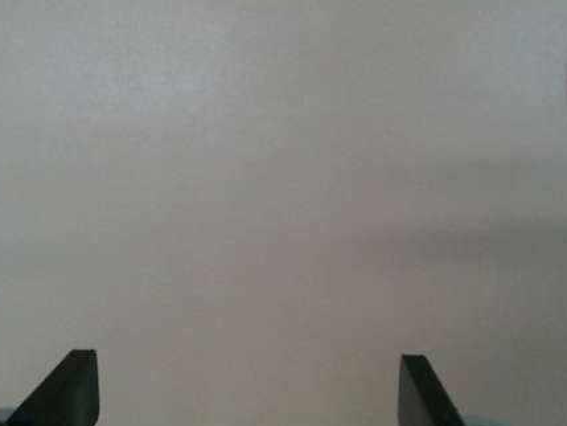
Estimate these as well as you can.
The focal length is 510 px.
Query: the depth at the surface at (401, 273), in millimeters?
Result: about 645mm
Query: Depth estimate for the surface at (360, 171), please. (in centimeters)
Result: about 62.2cm
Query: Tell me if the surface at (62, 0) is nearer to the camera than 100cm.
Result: yes
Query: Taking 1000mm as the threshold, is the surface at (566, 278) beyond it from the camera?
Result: no
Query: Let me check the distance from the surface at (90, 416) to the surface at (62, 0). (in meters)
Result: about 0.585m
